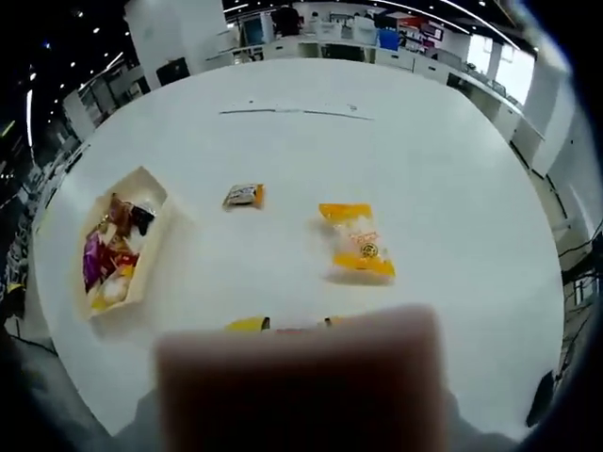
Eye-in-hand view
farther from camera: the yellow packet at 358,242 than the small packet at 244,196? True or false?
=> false
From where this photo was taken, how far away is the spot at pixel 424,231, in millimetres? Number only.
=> 163
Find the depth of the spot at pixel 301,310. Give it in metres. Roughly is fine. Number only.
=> 0.14
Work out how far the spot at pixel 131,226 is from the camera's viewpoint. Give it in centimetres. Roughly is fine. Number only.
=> 17
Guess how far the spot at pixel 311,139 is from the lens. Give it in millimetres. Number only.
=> 245
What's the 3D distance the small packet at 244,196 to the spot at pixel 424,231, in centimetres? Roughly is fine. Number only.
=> 18
